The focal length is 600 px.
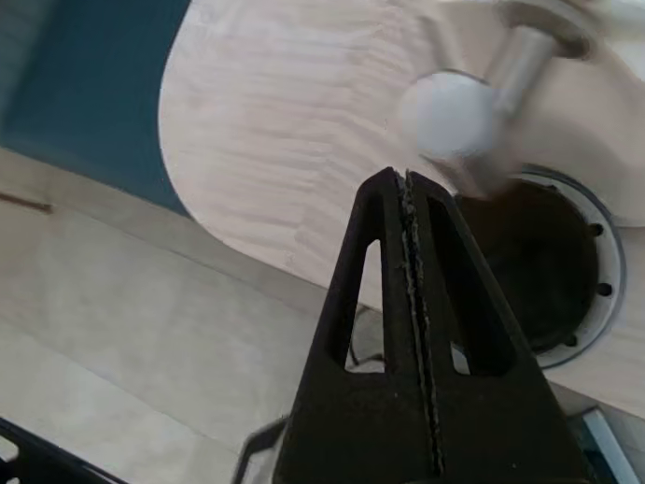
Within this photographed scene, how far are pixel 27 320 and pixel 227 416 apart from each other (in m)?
0.66

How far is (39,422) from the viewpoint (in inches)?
60.08

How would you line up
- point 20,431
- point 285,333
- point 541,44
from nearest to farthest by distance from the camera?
point 541,44, point 20,431, point 285,333

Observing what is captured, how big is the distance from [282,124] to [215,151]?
0.06 m

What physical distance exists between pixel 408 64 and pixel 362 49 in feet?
0.14

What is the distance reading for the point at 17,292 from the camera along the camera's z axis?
1.64 metres

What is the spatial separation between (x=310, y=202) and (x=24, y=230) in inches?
56.66

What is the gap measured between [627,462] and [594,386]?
75.4 cm

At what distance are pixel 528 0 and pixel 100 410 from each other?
148.0cm

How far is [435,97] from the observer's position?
6.19 inches

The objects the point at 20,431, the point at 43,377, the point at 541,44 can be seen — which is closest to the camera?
the point at 541,44

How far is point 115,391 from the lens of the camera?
4.735ft

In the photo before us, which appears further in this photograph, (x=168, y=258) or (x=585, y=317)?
(x=168, y=258)

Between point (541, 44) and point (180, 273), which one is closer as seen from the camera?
point (541, 44)

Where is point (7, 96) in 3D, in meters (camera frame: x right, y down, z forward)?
(-0.573, -0.265, 1.107)

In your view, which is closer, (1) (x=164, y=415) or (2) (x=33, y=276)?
(1) (x=164, y=415)

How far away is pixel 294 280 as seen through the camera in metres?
1.30

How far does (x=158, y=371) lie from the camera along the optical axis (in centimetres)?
140.4

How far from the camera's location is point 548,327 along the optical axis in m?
0.32

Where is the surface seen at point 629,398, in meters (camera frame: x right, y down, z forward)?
(0.187, 0.095, 0.363)

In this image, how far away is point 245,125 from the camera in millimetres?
502

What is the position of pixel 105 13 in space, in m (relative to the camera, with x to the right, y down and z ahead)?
(-0.359, -0.378, 0.996)

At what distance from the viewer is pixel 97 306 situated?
4.961ft
